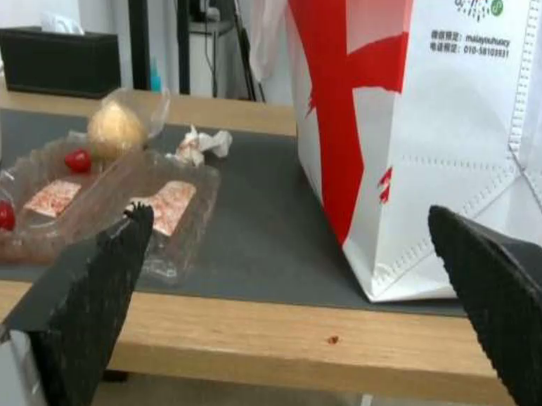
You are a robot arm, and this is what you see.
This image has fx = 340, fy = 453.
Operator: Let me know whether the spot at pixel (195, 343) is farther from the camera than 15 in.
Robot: No.
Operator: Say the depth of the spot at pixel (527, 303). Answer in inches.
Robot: 3.2
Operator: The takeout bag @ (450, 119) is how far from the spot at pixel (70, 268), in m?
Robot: 0.275
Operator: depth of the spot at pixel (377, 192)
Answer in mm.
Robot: 281
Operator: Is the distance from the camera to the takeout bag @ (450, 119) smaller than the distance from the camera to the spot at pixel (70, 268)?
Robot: No.
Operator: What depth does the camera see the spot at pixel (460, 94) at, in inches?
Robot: 10.5
